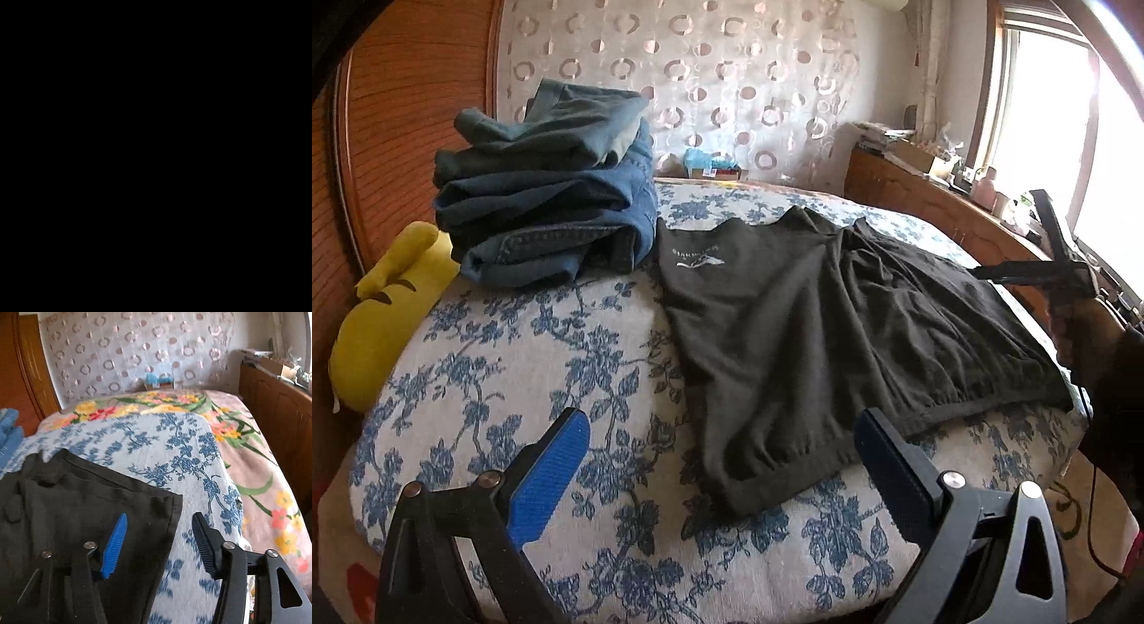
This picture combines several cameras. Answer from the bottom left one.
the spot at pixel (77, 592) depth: 4 cm.
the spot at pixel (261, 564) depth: 5 cm.
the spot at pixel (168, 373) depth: 158 cm.
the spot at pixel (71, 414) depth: 85 cm.
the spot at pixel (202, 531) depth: 9 cm.
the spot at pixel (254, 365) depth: 125 cm.
